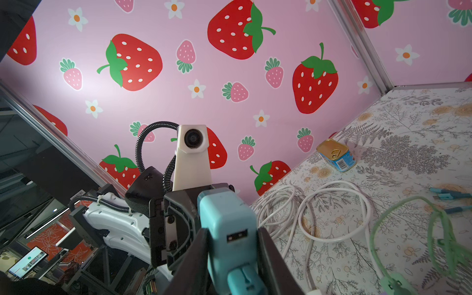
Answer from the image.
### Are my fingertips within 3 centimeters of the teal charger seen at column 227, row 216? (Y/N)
Y

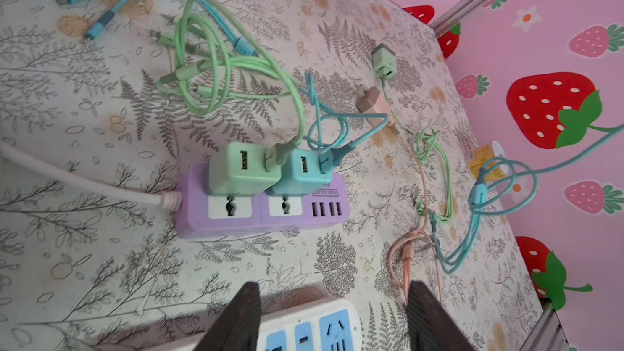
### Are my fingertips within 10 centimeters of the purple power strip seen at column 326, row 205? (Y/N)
N

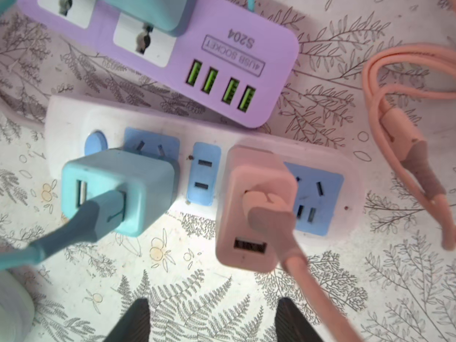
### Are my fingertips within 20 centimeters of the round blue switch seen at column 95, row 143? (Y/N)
Y

